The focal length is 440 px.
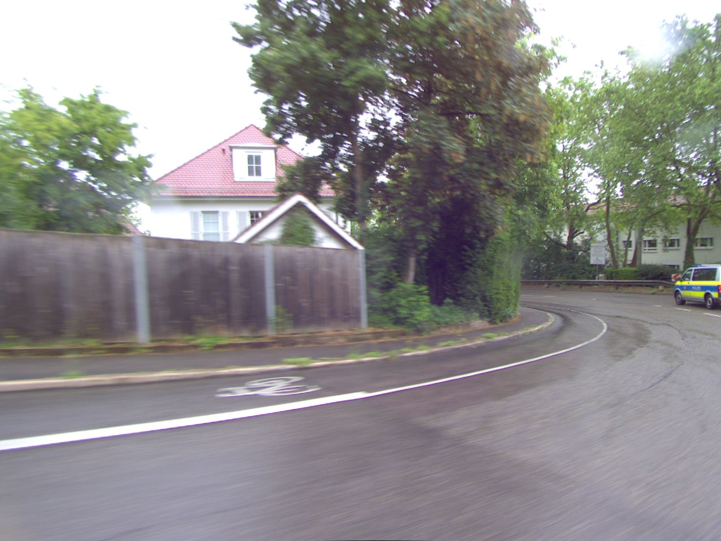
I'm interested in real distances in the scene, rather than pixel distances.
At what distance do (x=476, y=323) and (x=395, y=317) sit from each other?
3.84 meters

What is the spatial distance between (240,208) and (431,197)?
1270 centimetres

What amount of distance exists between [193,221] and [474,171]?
16470 millimetres

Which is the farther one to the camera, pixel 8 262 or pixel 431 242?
pixel 431 242

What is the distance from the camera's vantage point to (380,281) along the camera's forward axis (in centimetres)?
1150

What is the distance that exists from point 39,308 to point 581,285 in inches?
1510

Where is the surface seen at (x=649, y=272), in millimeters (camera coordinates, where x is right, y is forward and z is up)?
(23390, 34871, -114)

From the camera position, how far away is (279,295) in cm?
914

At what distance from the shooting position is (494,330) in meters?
11.8

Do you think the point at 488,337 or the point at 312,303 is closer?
the point at 312,303

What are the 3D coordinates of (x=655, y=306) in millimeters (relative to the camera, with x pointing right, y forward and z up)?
(14231, 20738, -1682)

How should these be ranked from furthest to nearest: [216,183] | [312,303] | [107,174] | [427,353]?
[216,183] → [107,174] → [312,303] → [427,353]

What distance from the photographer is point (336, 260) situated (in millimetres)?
10001

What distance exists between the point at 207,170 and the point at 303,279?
52.3 feet

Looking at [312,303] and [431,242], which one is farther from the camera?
[431,242]

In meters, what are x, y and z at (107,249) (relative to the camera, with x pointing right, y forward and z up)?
(-4.24, 7.66, 0.33)

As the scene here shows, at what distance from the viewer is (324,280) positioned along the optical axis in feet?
32.2

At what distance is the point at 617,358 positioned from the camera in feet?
27.8

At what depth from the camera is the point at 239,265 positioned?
8.72 metres

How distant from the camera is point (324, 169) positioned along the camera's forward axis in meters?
12.8

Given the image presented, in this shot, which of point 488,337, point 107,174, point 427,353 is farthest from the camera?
point 107,174

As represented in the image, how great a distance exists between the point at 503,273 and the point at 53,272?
40.8ft

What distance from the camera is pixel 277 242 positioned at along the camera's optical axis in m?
9.13
